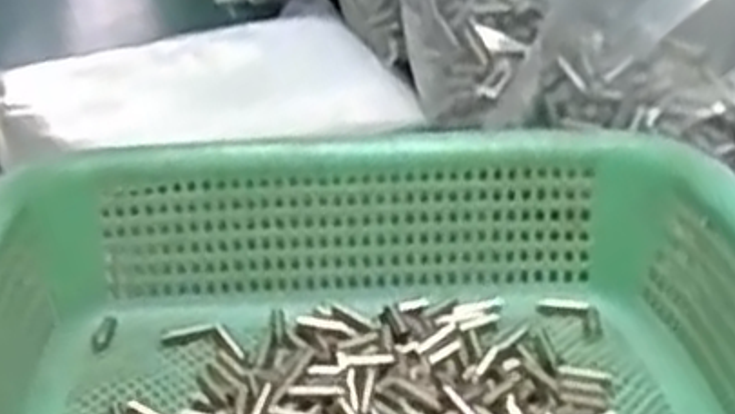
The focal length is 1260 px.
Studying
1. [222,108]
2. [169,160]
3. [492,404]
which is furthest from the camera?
[222,108]

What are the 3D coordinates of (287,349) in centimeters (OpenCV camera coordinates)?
(-3.3, 5.9, 52.3)

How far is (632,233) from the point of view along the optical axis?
0.54 metres

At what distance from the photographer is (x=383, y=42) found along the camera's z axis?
0.80 metres

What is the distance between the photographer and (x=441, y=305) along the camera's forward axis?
545 millimetres

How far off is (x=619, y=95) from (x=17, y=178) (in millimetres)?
270

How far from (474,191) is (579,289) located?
63 millimetres

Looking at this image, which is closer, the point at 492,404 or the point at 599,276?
the point at 492,404

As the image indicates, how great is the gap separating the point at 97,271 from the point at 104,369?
4.9 cm

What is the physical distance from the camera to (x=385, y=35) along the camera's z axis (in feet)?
2.63

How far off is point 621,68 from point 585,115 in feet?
0.09

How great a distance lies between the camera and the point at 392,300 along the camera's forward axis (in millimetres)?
550

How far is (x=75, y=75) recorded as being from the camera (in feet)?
2.38

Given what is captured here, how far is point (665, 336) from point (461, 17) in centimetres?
24.8

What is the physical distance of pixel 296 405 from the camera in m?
0.47

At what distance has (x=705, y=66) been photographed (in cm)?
61.1

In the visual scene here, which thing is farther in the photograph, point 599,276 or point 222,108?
point 222,108

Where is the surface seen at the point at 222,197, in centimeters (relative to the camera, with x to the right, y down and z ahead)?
(-6.2, -0.4, 53.3)

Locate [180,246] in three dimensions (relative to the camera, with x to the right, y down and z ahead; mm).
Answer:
(-80, 17, 539)

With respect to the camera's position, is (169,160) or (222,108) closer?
(169,160)

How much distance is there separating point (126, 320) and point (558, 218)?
0.620ft

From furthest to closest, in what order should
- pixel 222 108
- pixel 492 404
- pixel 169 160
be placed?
pixel 222 108, pixel 169 160, pixel 492 404

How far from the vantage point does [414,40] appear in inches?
28.83
